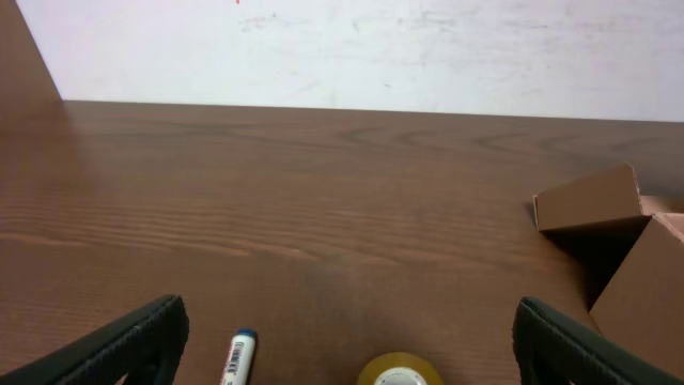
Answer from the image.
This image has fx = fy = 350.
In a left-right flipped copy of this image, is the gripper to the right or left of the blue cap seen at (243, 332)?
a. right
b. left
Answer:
b
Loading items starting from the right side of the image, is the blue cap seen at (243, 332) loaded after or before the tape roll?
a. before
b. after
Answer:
b
